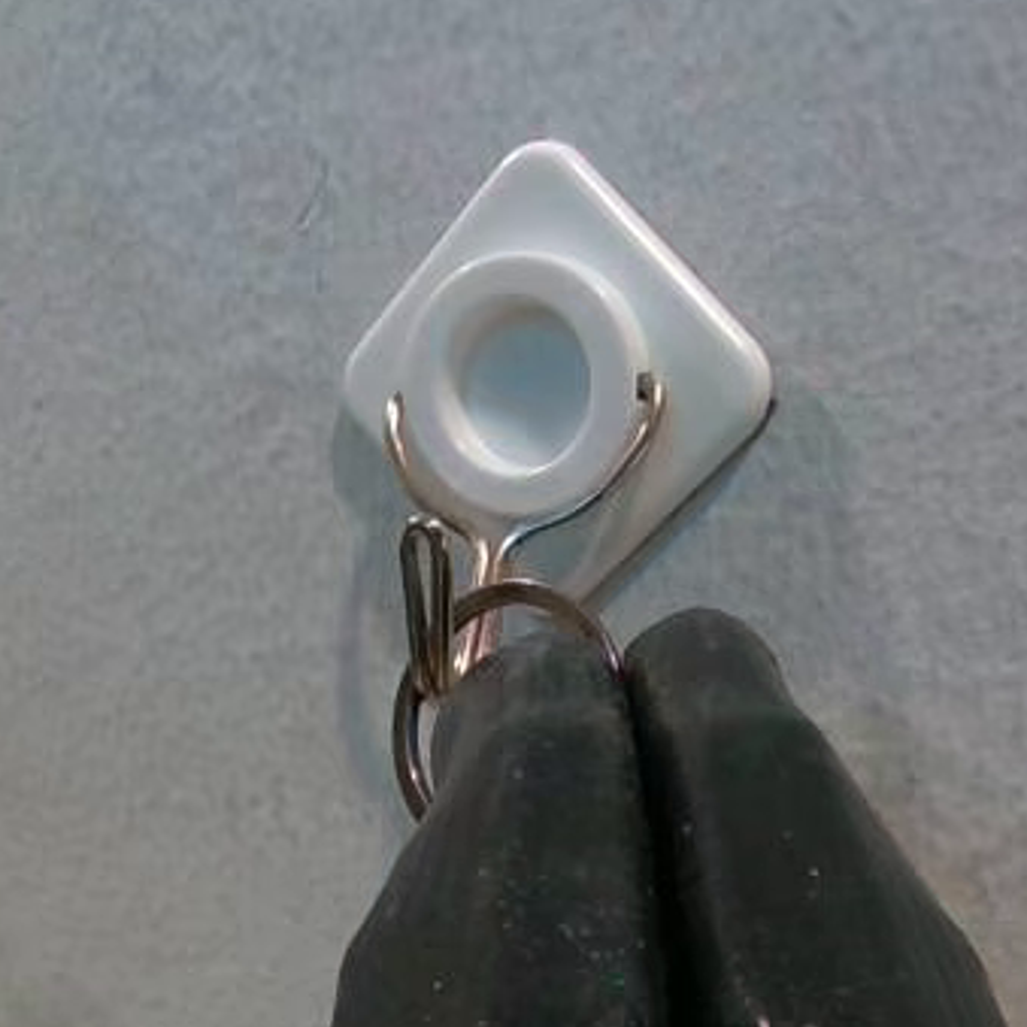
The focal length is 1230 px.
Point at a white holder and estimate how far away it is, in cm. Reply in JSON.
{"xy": [549, 298], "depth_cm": 14.1}
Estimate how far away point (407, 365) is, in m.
0.15
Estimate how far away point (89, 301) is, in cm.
18.4
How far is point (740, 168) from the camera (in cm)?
13.3
